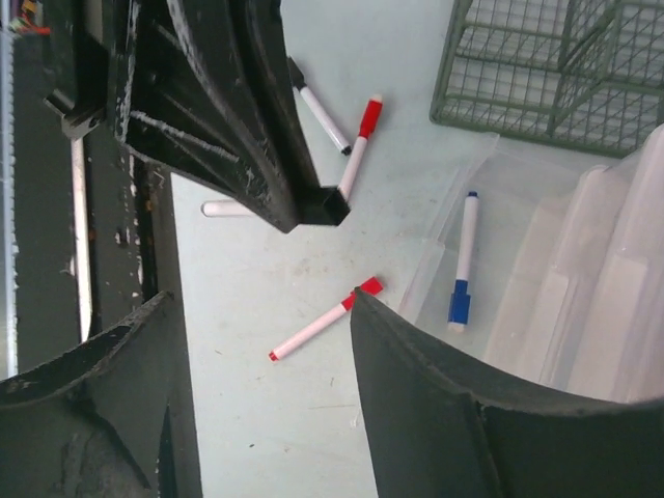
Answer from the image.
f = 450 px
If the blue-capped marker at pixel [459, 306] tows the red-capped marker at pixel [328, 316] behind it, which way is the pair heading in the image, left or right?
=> Right
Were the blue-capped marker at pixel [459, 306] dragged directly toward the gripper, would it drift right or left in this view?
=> Left
